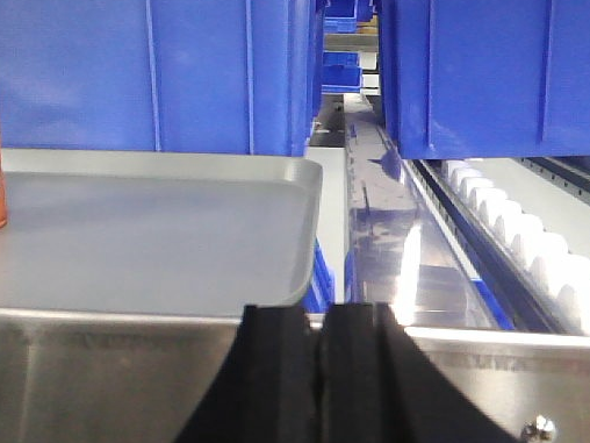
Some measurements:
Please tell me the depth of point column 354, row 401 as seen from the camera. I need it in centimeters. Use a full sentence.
From the viewpoint of this photo, point column 354, row 401 is 8.8 centimeters away.
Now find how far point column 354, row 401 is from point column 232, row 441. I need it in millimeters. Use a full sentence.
The Euclidean distance from point column 232, row 441 to point column 354, row 401 measures 20 millimeters.
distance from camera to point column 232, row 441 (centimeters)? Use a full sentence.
Measured from the camera, point column 232, row 441 is 7.8 centimeters away.
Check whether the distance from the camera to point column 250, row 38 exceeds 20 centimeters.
yes
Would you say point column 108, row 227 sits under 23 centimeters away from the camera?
no
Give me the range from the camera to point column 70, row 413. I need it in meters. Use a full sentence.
The range from the camera to point column 70, row 413 is 0.171 meters.
